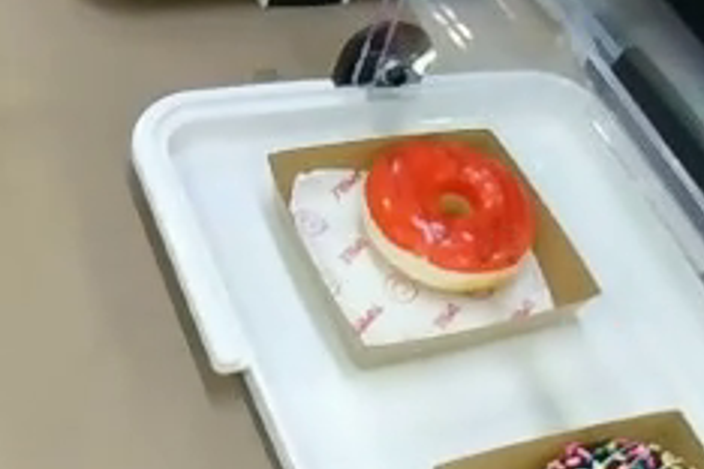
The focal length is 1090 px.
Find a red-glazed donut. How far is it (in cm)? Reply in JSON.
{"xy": [446, 211], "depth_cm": 57.7}
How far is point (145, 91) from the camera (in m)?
0.602
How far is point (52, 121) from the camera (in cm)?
56.8
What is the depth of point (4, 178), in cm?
53.3
